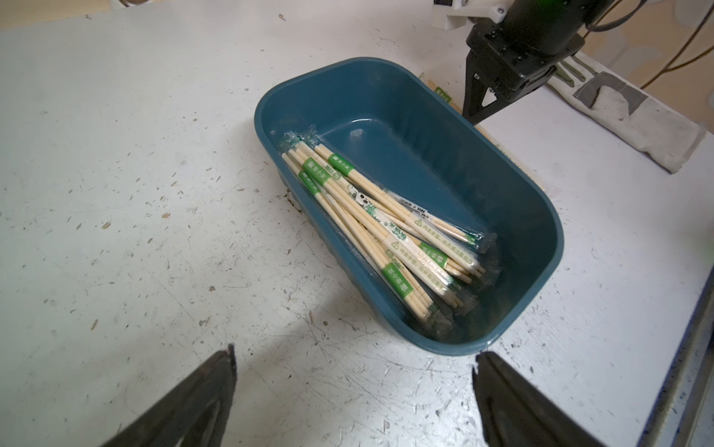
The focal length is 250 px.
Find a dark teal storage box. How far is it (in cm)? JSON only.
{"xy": [385, 121], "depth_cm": 31.0}
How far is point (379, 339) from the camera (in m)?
0.198
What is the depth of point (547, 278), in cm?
16.7
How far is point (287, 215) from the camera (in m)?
0.238
